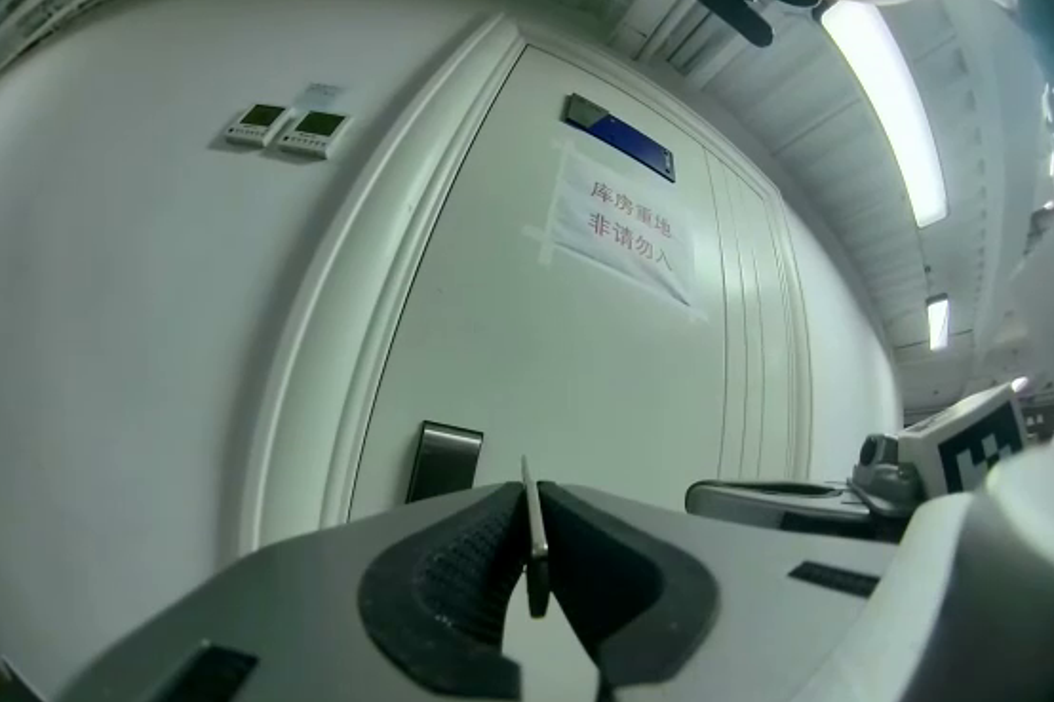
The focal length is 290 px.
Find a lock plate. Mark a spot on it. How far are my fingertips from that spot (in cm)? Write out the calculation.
Where the fingertips would meet: at (541, 477), depth ≈ 11.0 cm
Lock plate: at (446, 461), depth ≈ 29.4 cm
Forward = object depth − fingertip depth = 29.4 − 11.0 = 18.4 cm
Right of the fingertips ≈ -9.0 cm
Down from the fingertips ≈ 7.3 cm
Straight-line distance = √(forward² + right² + down²) = √(18.4² + (-9.0)² + 7.3²) = 21.7 cm
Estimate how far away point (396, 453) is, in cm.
28.6
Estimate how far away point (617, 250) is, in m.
0.44
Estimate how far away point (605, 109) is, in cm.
52.1
